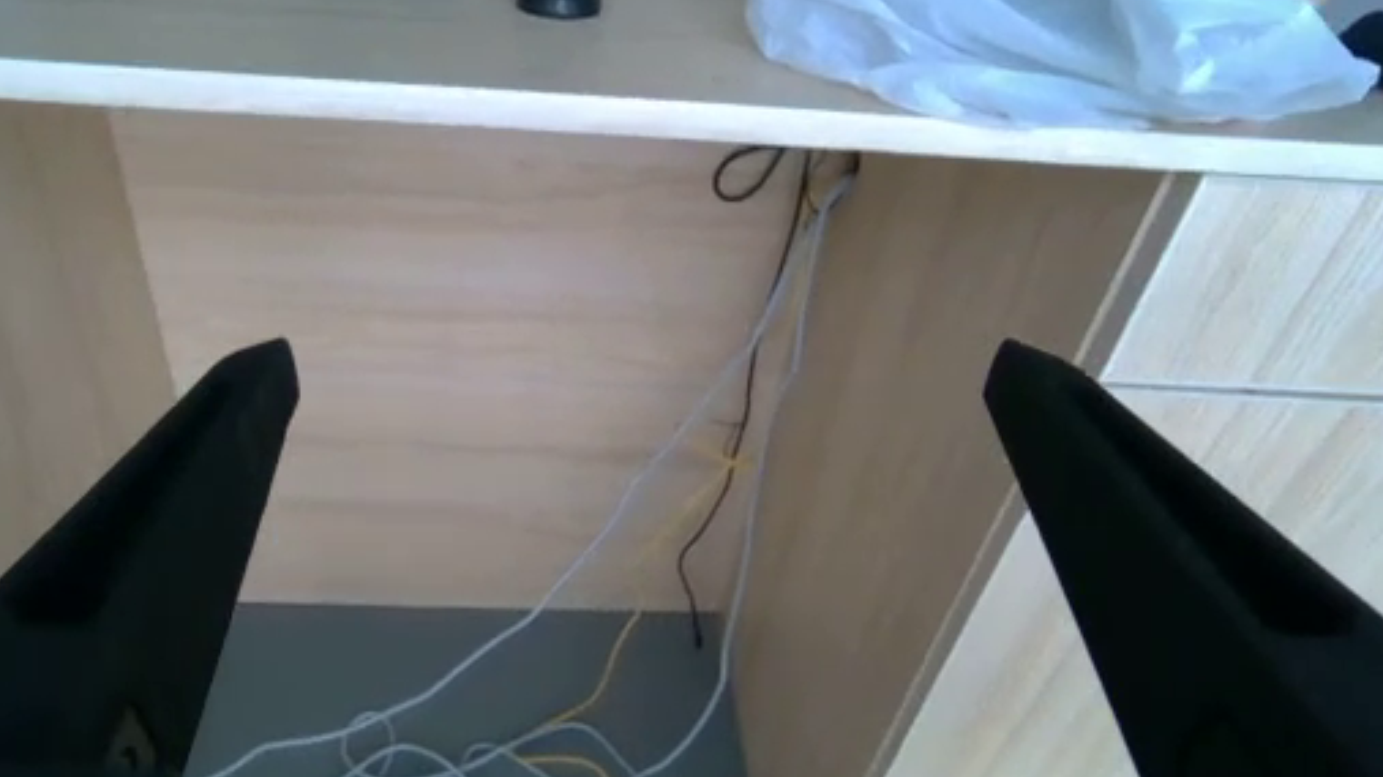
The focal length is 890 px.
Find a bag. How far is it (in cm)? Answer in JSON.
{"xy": [1051, 20], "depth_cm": 37.4}
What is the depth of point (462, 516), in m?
1.176
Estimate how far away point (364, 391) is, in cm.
105.1
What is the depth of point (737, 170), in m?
0.892
